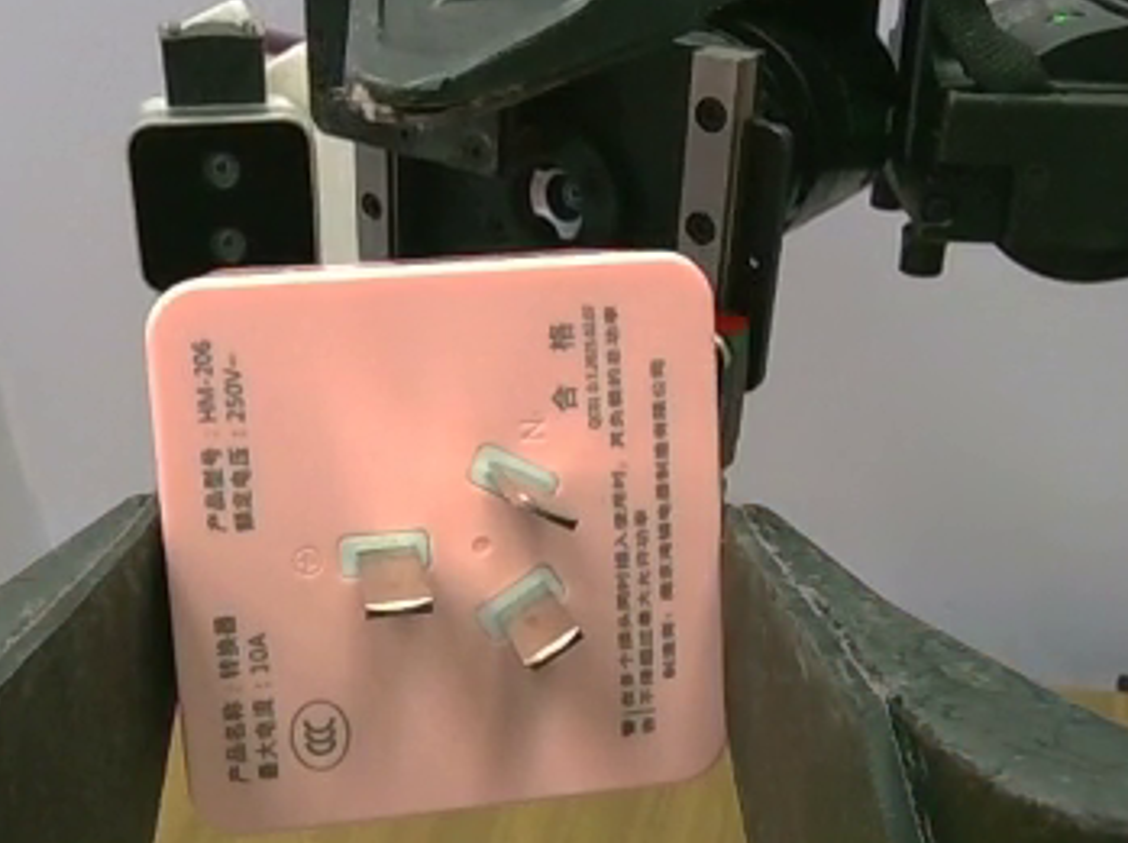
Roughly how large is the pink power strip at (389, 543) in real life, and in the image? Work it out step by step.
Real span: about 5.9 cm
Edges: (166, 556), (718, 524)
Span in pixels = sqrt((718 - 166)^2 + (556 - 524)^2) = 553 px
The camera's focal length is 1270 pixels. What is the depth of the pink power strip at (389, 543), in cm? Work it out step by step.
Distance from the camera = focal length * real span / span in pixels = 1270 * 5.9 / 553 = 13.5 cm
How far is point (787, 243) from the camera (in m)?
0.680
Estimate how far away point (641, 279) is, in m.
0.135
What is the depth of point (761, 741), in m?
0.114
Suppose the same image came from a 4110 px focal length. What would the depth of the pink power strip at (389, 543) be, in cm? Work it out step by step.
Distance from the camera = focal length * real span / span in pixels = 4110 * 5.9 / 553 = 43.8 cm
